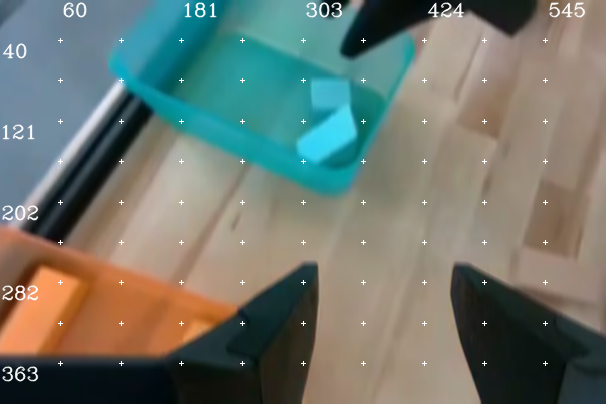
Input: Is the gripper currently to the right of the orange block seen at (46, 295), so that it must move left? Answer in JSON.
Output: {"answer": true}
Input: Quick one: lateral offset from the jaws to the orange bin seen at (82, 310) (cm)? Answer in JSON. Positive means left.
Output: {"left_cm": 20.1}
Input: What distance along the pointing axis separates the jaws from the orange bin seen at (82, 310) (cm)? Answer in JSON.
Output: {"answer_cm": 12.9}
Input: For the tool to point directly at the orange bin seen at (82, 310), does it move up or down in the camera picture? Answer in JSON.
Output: {"answer": "down"}
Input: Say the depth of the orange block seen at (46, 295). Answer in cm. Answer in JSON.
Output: {"answer_cm": 25.1}
